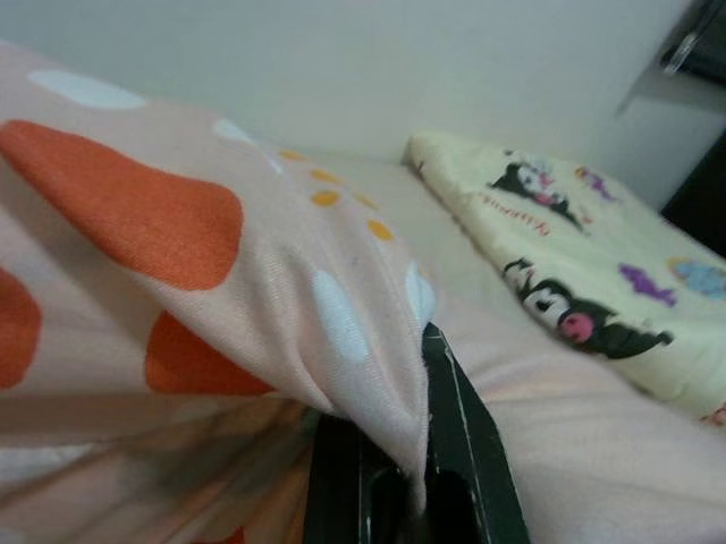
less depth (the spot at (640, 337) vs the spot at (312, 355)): The spot at (312, 355).
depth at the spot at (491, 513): 60 millimeters.
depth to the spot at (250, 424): 89 millimeters.
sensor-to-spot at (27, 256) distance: 72 millimeters.
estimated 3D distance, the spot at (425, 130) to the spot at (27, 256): 945 millimeters.
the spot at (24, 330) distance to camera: 72 millimeters.
